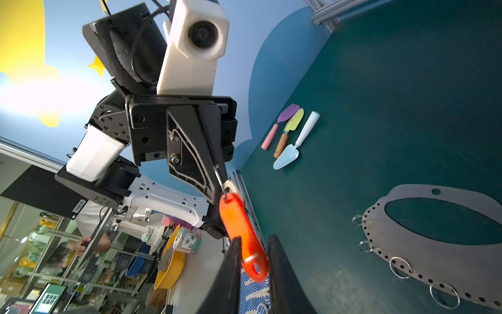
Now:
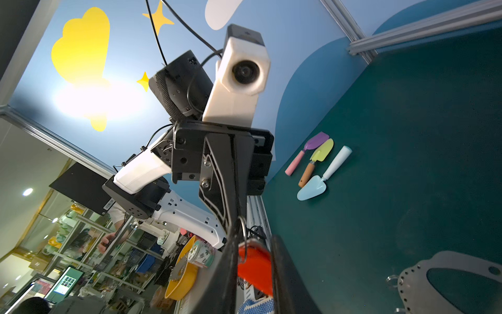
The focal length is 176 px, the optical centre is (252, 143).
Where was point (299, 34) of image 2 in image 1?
[262, 4]
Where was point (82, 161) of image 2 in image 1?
[38, 163]
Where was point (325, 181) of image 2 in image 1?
[297, 148]
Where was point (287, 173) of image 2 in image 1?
[263, 147]
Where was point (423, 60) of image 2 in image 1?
[379, 21]
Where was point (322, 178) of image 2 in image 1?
[295, 146]
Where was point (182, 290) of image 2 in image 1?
[171, 277]
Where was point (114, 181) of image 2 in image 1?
[68, 170]
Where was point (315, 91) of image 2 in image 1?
[284, 64]
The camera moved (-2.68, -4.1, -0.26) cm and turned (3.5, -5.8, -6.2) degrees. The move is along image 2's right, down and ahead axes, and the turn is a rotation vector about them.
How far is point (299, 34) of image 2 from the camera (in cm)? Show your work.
Same point in image 1: (262, 4)
Lens distortion: small, but non-square pixels can throw off triangulation
Depth ≈ 67.7 cm
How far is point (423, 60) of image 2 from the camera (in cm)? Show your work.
Same point in image 1: (379, 21)
Lens distortion: small, but non-square pixels can throw off triangulation
Depth ≈ 48.7 cm
